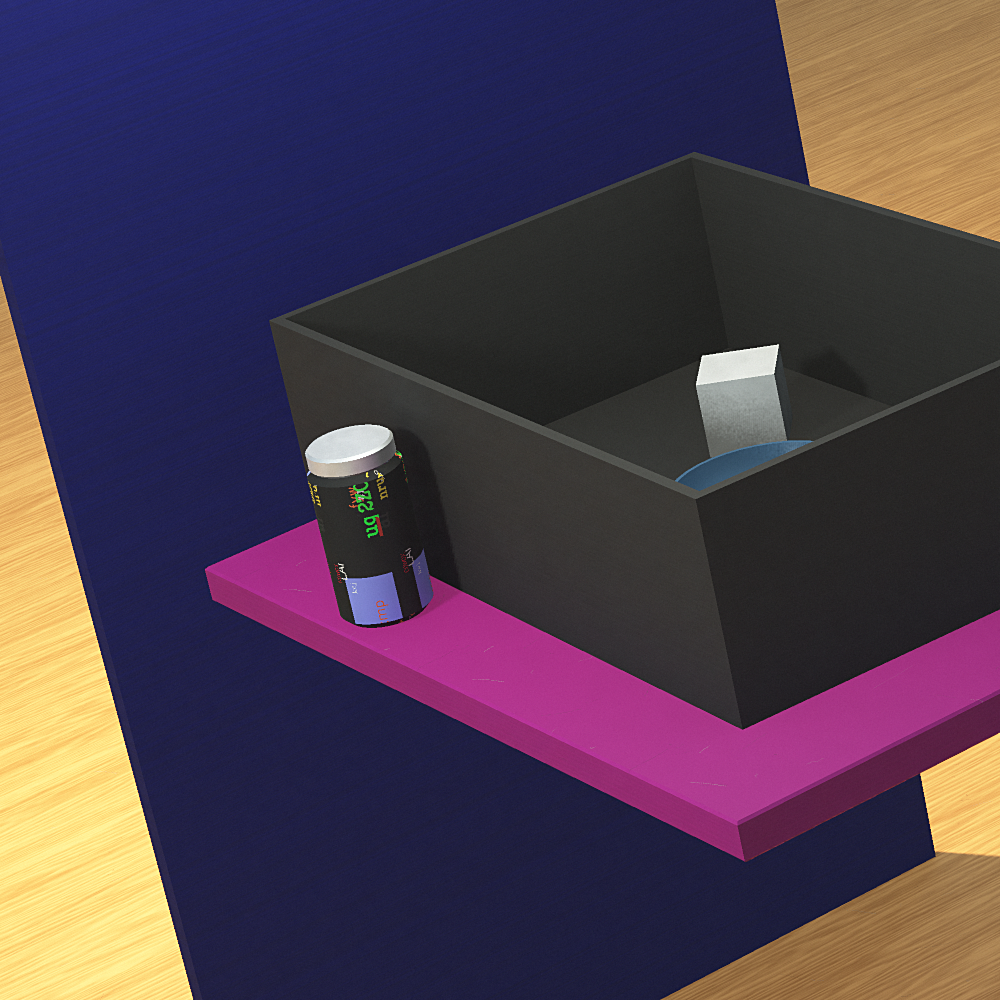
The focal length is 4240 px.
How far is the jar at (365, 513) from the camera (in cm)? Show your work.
Physical span ≈ 14.7 cm
Opposite edges: (345, 428), (391, 624)
Span in pixels = √((391 − 345)² + (624 − 428)²) = 201 px
Depth = focal length × physical span / span in pixels = 4240 × 14.7 / 201 = 310.1 cm
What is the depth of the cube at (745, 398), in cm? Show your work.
Physical span ≈ 7.0 cm
Opposite edges: (700, 407), (787, 390)
Span in pixels = √((787 − 700)² + (407 − 390)²) = 89 px
Depth = focal length × physical span / span in pixels = 4240 × 7.0 / 89 = 333.5 cm
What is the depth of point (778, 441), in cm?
326.0
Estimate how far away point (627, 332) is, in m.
3.427
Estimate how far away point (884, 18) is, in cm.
655.9
